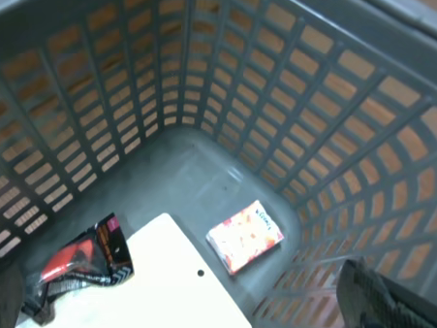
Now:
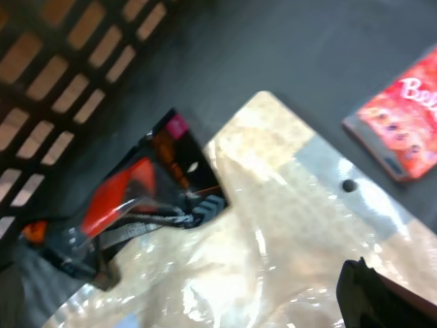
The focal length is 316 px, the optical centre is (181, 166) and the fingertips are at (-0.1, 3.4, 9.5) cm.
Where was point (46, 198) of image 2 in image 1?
[16, 256]
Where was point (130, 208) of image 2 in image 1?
[73, 267]
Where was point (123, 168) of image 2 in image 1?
[74, 243]
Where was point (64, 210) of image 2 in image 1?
[25, 266]
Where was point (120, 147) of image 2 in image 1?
[75, 231]
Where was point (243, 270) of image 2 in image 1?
[132, 316]
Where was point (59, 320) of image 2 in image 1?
out of view
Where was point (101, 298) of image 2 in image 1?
out of view
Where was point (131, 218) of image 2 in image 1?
[72, 276]
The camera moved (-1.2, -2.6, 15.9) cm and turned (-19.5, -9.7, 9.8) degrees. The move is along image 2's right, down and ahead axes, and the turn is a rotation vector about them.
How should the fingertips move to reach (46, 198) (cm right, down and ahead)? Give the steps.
In image 1: (16, 256)
Lens distortion: small
Corrected for the turn = (16, 256) rotated by (19.5, 9.7, -9.8) degrees = (92, 164)
Shift in x = 92 - 46 = 46 px
Pixels from centre = 92 - 181 = -89 px
Depth = (focal length · move right - pixels from centre · move ahead) / shift = (316 · (-1.2) - (-89) · 15.9) / 46 = (-379.2 - (-1415.1)) / 46 = 1035.9 / 46 = 22.5 cm
Right of the camera = (x - centre x) · depth / focal length = (46 - 181) · 22.5 / 316 = -9.6 cm
Down from the camera = (y - centre y) · depth / focal length = (198 - 166) · 22.5 / 316 = 2.3 cm
From the fingertips = (right, down, depth) - fingertips = (-9.6, 2.3, 22.5) - (-0.1, 3.4, 9.5) = (-9.5, -1.1, 13.0) cm
Is that point where the fingertips would close? no
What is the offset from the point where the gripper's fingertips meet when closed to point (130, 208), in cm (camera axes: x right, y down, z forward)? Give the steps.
In image 1: (73, 267)
Lens distortion: small
Corrected for the turn = (73, 267) rotated by (19.5, 9.7, -9.8) degrees = (142, 166)
Shift in y = 166 - 208 = -42 px
Pixels from centre = 166 - 166 = 0 px
Depth = (focal length · move down - pixels from centre · move ahead) / shift = (316 · (-2.6) - 0 · 15.9) / (-42) = (-821.6 - 0) / (-42) = -821.6 / (-42) = 19.6 cm
Right of the camera = (x - centre x) · depth / focal length = (130 - 181) · 19.6 / 316 = -3.2 cm
Down from the camera = (y - centre y) · depth / focal length = (208 - 166) · 19.6 / 316 = 2.6 cm
From the fingertips = (right, down, depth) - fingertips = (-3.2, 2.6, 19.6) - (-0.1, 3.4, 9.5) = (-3.1, -0.8, 10.1) cm
Is that point where the fingertips would close? no
